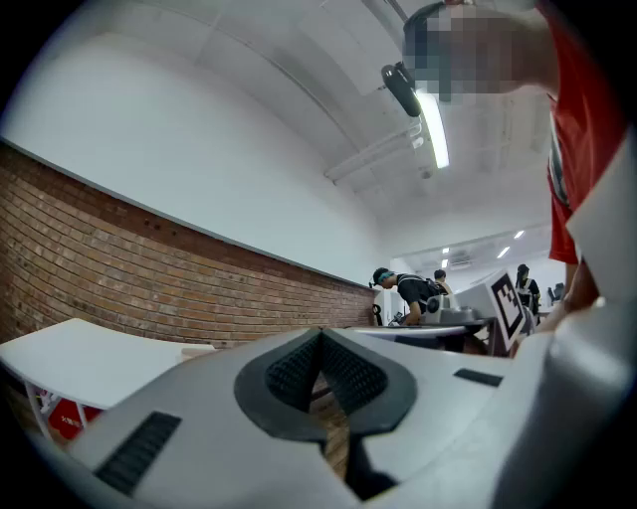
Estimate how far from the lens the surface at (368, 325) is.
2.43 metres
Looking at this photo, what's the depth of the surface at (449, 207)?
2.32 metres
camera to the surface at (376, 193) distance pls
2.67 metres
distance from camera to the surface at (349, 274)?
1.95 metres
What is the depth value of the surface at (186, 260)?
0.79 metres
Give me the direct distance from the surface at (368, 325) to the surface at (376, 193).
2.46 metres
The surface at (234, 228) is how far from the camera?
0.95 metres
